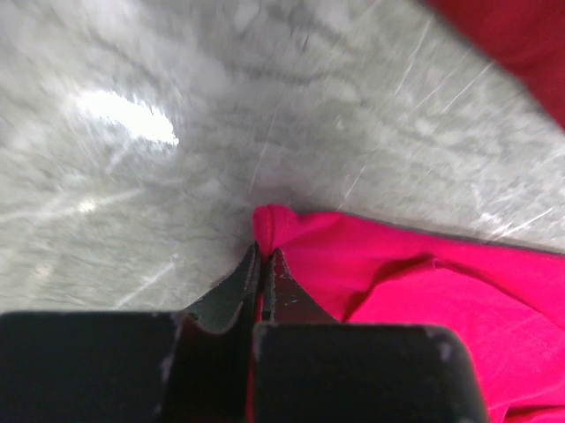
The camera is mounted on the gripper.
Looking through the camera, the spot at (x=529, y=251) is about 19.1 cm away.
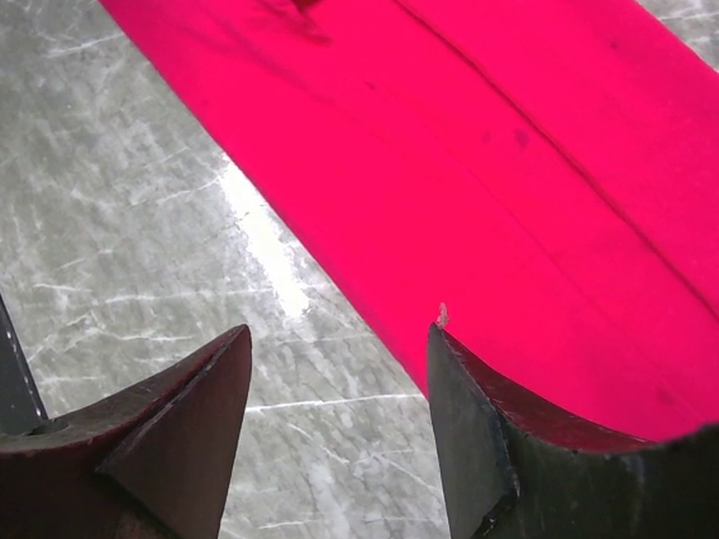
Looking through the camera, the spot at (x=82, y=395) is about 35.6 cm away.
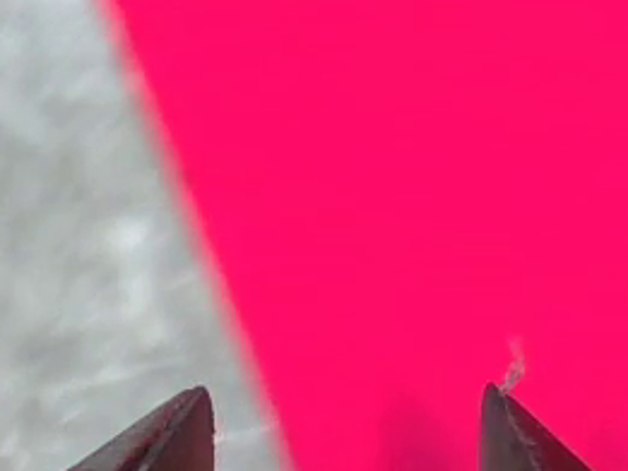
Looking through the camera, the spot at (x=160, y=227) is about 23.6 cm away.
